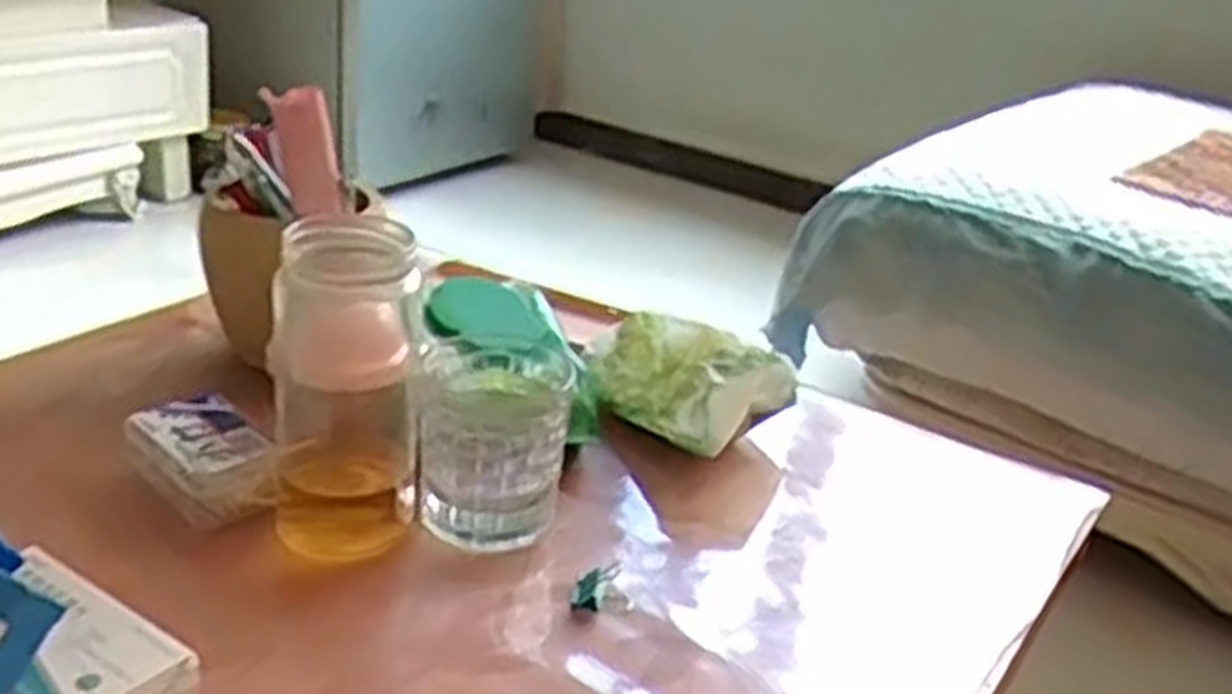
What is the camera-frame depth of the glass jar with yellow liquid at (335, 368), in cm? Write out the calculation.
Edges: (346, 215), (339, 562)
True size across the line of sight ≈ 17.4 cm
Apparent size = √((346 - 339)² + (562 - 215)²) = 347 px
Focal length ≈ 1220 px
Depth = focal length × true size / apparent size = 1220 × 17.4 / 347 = 61.2 cm
